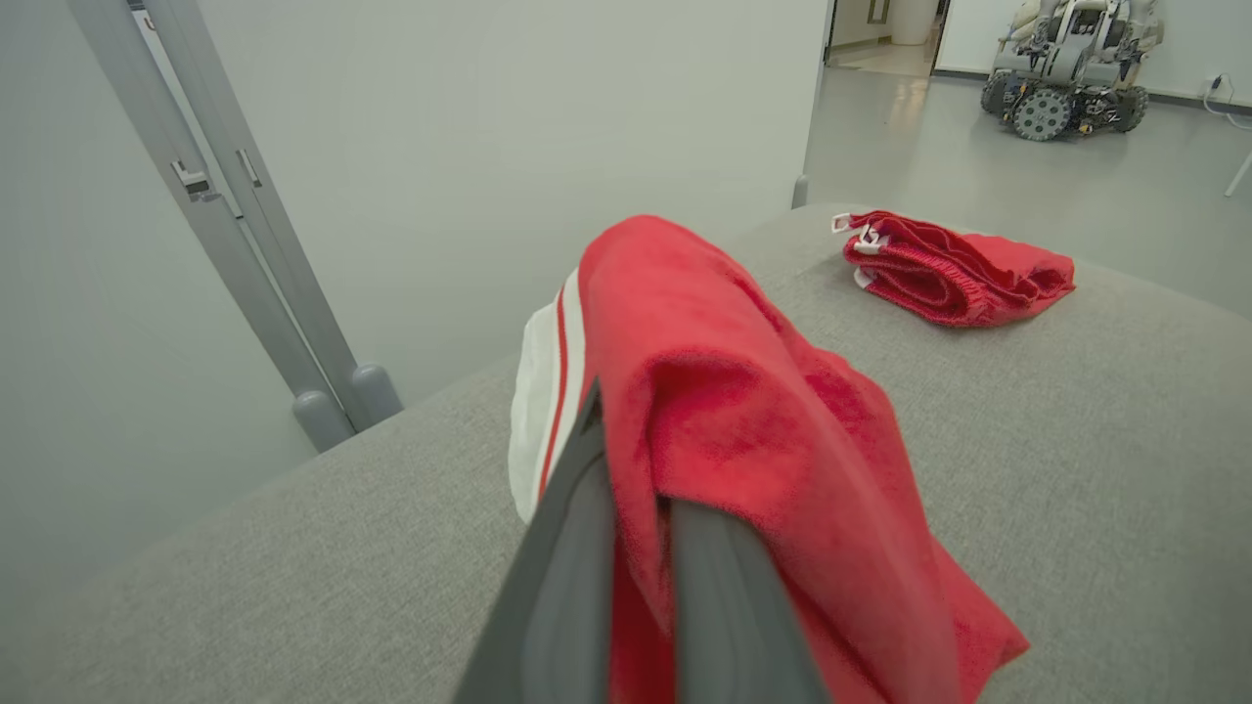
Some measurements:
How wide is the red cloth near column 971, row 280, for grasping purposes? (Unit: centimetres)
Approximately 6.9 cm.

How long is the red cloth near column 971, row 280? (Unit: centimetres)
Approximately 17.3 cm.

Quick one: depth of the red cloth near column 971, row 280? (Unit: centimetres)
Approximately 33.9 cm.

